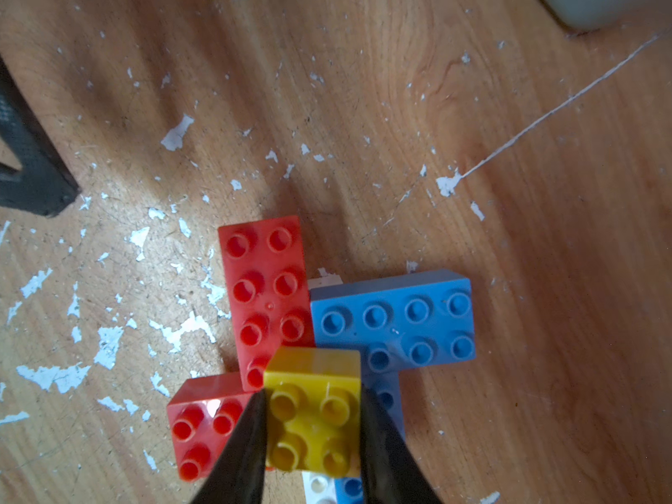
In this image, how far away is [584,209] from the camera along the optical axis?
0.147 m

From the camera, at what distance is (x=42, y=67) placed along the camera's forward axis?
0.391 feet

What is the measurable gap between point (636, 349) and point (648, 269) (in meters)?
0.039

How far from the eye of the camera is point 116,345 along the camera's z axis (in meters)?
0.137

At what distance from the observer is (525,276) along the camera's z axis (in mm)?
149

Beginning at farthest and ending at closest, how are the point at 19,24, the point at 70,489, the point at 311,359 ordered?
the point at 70,489
the point at 19,24
the point at 311,359

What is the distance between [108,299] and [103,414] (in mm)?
59

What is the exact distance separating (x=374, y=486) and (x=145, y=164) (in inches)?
5.88

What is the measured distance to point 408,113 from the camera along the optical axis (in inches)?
5.31

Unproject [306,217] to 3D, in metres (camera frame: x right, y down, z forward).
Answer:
(-0.015, -0.016, 0.137)

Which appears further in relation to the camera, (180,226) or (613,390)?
(613,390)

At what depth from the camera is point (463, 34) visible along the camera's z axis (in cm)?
13.3

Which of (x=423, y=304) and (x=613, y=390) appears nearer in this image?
(x=423, y=304)

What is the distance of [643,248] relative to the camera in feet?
0.499

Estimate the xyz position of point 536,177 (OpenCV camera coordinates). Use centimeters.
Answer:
(9.6, -3.3, 14.3)

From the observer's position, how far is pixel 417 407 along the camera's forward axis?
0.154 m

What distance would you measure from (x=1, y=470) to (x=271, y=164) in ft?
0.696

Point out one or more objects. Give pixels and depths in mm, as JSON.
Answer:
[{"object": "yellow square", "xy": [313, 370], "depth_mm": 88}]
